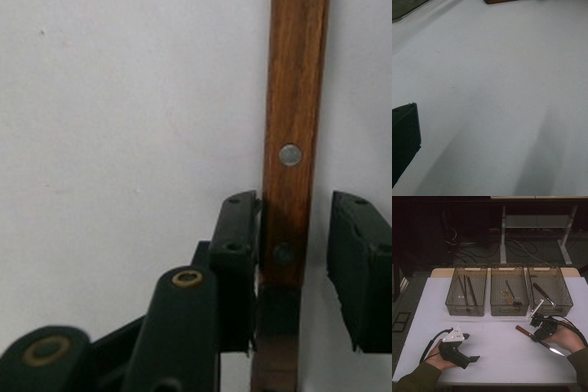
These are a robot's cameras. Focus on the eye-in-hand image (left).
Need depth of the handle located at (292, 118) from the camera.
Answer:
roughly 8.3 cm
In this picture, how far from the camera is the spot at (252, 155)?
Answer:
roughly 10.7 cm
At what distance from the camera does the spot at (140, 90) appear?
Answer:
roughly 11.2 cm
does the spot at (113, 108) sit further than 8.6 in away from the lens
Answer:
no
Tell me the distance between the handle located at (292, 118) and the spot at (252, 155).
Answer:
roughly 2.5 cm
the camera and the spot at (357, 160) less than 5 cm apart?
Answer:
no
